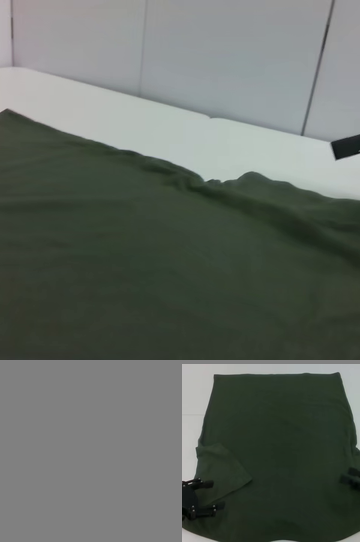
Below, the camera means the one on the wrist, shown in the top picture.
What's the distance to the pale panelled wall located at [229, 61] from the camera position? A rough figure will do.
917 millimetres
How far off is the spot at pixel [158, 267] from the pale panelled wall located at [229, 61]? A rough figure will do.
607 millimetres
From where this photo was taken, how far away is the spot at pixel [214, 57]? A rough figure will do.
930 millimetres
